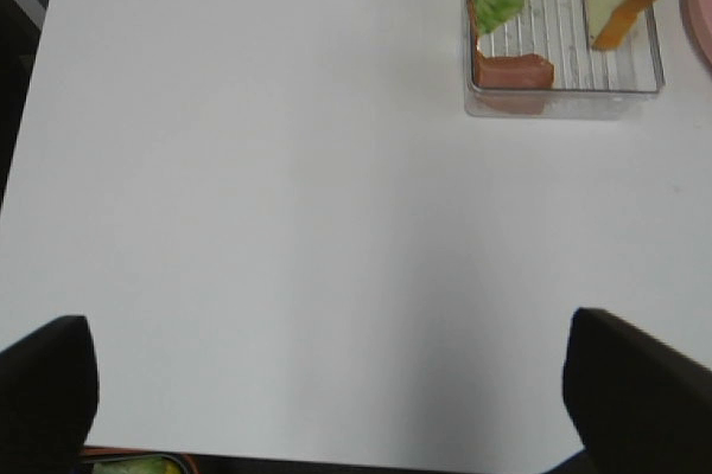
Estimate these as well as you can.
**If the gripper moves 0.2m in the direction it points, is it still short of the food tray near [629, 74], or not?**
yep

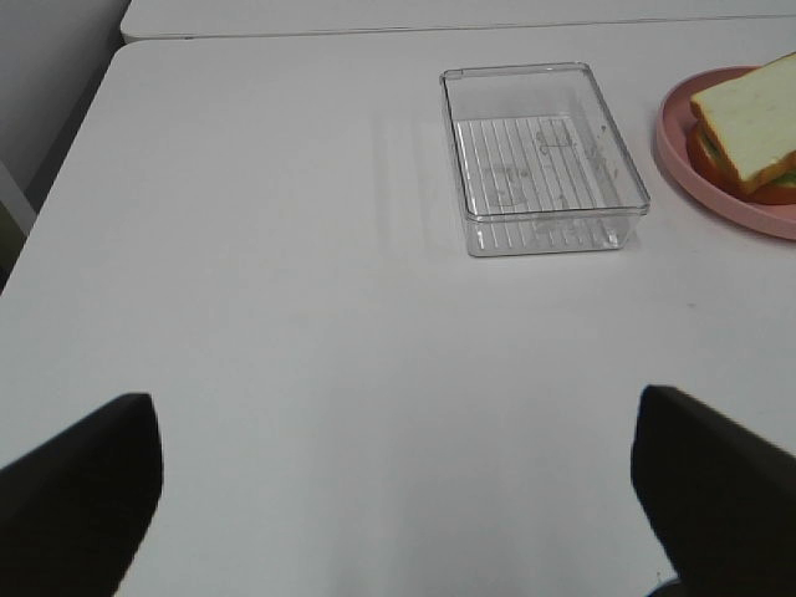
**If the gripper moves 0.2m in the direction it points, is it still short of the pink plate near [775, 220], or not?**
yep

